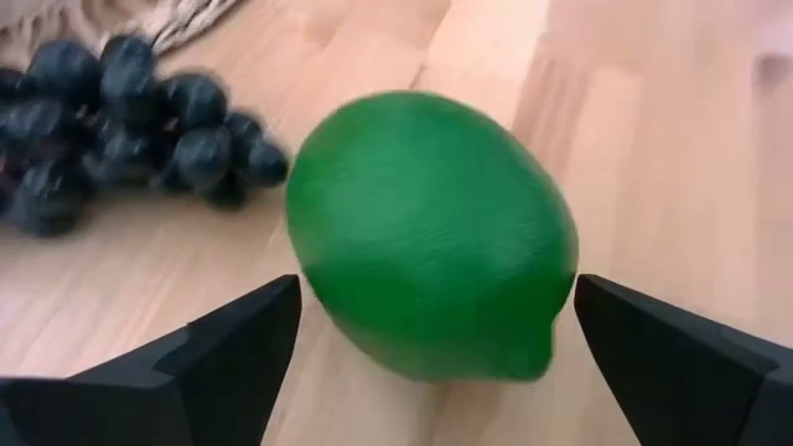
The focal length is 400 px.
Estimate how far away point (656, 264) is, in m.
0.135
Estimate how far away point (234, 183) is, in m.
0.144
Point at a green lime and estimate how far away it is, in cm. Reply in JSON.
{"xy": [431, 233], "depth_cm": 8.0}
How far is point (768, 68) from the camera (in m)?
0.173
